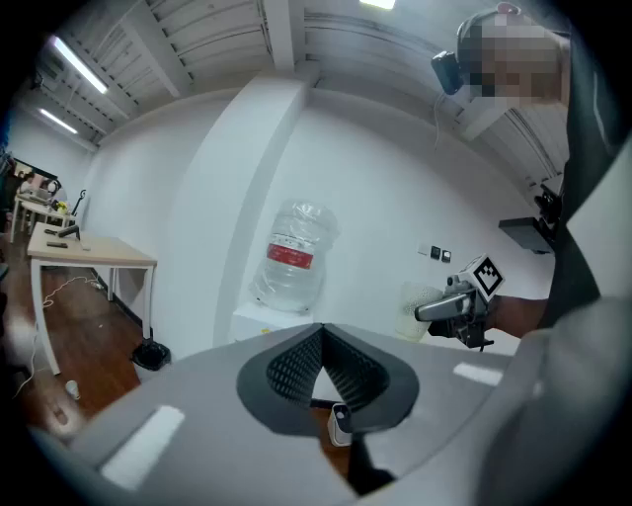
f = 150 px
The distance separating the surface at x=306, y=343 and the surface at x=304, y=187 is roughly 1.059 m.
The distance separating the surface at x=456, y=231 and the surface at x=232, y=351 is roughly 1.632 m.
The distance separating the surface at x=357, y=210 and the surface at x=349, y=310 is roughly 0.682 m.
